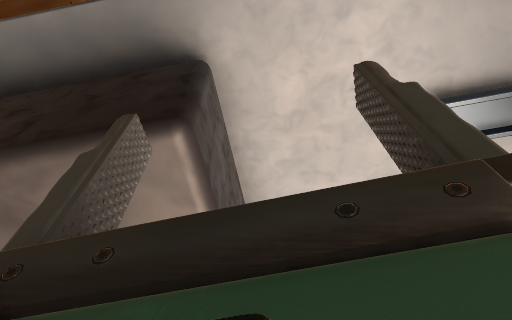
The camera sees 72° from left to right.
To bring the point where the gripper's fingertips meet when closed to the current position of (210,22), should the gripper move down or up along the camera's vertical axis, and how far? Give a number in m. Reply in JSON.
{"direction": "up", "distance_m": 0.122}

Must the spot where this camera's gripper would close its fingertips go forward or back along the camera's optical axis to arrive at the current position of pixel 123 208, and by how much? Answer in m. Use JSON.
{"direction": "back", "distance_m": 0.035}

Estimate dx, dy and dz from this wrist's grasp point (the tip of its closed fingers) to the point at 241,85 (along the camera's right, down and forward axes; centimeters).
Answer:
(-1.3, -6.2, 23.5)

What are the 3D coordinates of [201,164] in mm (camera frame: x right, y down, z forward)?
(-42, 3, 272)

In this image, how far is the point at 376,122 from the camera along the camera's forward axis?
15.2cm

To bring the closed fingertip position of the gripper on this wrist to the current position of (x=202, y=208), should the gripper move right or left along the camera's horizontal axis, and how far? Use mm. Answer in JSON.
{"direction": "left", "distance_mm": 38}

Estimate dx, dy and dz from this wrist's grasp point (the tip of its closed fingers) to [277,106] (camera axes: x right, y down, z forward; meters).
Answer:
(0.031, -0.040, 0.249)

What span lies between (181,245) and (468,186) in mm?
56

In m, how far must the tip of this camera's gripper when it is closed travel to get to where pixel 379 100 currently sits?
0.070

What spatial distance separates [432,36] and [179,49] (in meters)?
0.282

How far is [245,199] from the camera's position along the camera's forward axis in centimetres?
50.3

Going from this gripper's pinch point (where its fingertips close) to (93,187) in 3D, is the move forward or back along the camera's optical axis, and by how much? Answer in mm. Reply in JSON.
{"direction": "back", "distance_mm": 54}

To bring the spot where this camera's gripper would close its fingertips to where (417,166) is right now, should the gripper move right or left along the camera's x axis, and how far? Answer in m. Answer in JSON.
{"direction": "right", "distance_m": 0.056}

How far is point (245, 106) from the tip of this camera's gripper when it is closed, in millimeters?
251

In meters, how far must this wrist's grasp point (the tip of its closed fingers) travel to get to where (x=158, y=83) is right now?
0.178

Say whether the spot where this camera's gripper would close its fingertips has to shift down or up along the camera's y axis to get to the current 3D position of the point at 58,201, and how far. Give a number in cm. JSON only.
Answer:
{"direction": "down", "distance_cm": 4.0}

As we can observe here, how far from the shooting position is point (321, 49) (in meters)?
0.400

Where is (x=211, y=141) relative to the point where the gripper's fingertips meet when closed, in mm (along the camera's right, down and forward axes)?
(-36, 9, 136)

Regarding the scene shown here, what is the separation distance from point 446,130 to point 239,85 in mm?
333

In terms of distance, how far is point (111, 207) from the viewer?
0.138m
